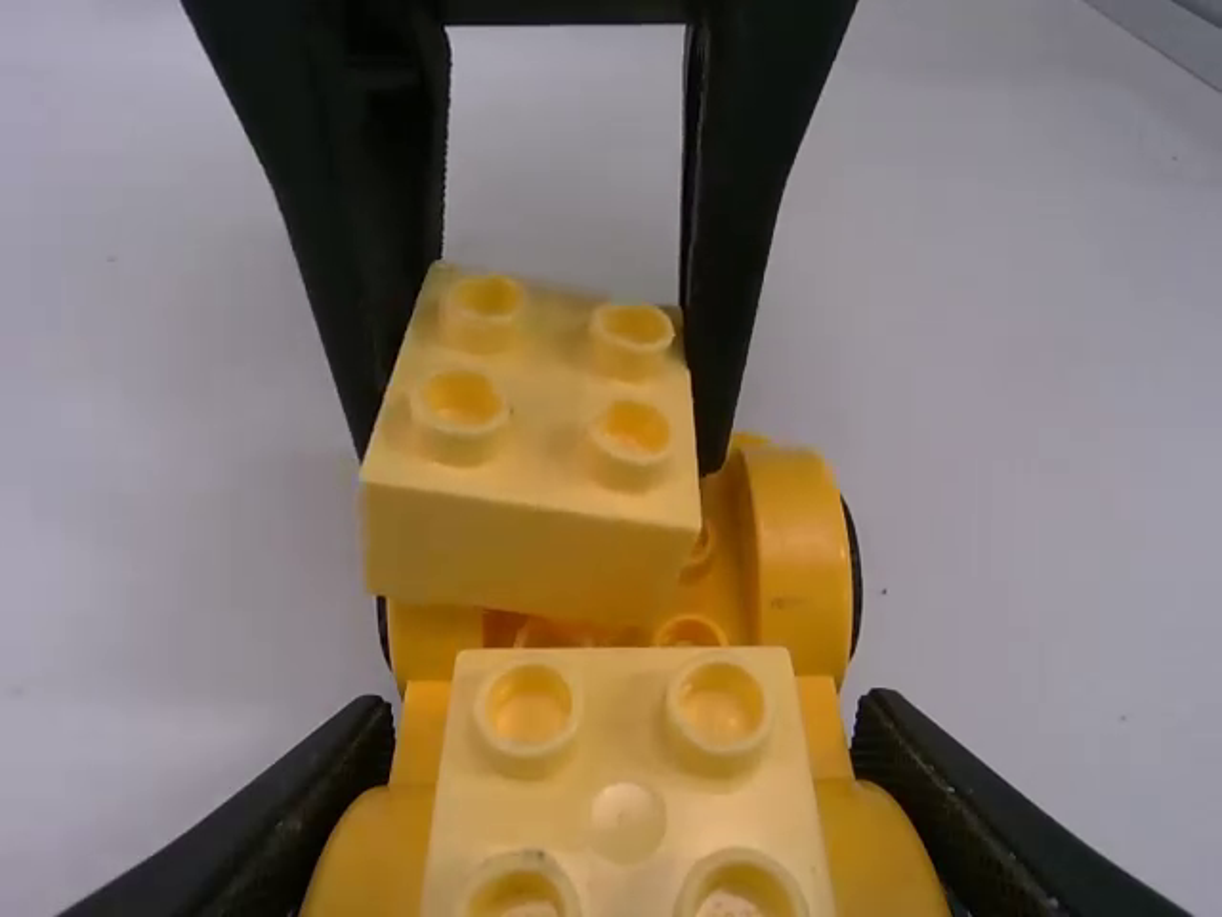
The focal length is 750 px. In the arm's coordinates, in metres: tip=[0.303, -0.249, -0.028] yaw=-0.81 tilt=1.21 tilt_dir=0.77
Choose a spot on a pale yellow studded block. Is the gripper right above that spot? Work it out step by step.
Pale yellow studded block: pixel (531, 482)
Spot straight below the gripper: (631, 736)
Gap right in the image ≈ -0.009 m
Gap up in the image ≈ 0.010 m
Image right, in the arm's axes = (cos(yaw), sin(yaw)) = (cos(-0.81), sin(-0.81)) = (0.689, -0.724)
Image up, in the arm's axes = (-sin(yaw), cos(yaw)) = (0.724, 0.689)
Move = gap right × image right + gap up × image up = -0.009 × (0.689, -0.724) + 0.010 × (0.724, 0.689) = (0.001, 0.013) m
Goal = tip + move = (0.303, -0.249) + (0.001, 0.013) = (0.304, -0.236) m
Distance to move = √(0.001² + 0.013²) = 0.013 m
Lined up (within 0.02 m)? 0.013 < 0.02, so yes
